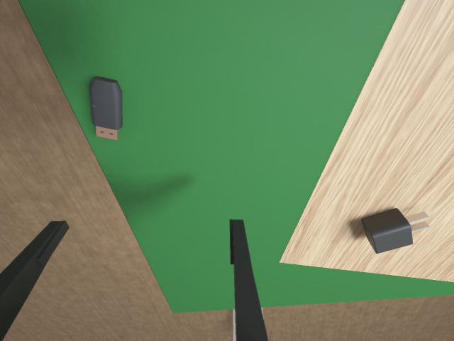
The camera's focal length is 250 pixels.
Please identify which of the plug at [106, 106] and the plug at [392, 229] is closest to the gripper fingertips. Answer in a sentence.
It would be the plug at [106, 106].
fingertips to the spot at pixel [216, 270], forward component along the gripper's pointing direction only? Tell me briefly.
The spot at pixel [216, 270]: 2.3 in.
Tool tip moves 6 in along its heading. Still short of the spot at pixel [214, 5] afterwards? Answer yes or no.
No.
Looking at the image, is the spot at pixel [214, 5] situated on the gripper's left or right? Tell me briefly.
Should be right.
